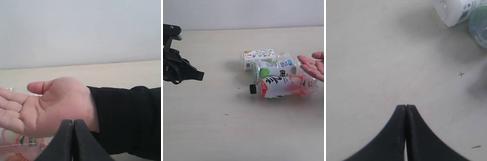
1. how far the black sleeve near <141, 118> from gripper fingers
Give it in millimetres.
117
